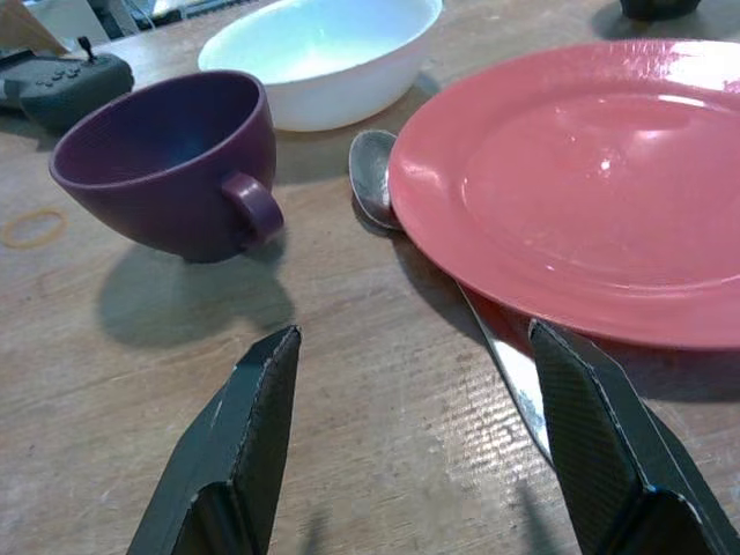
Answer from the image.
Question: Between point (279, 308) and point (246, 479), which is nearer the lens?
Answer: point (246, 479)

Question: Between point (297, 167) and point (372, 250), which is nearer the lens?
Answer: point (372, 250)

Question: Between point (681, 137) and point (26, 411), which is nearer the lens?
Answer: point (26, 411)

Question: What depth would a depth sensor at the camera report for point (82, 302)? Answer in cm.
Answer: about 23.9 cm

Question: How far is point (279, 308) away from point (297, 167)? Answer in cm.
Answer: about 11.1 cm

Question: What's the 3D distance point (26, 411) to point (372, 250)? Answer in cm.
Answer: about 16.2 cm

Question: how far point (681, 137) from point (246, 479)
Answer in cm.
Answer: about 24.9 cm

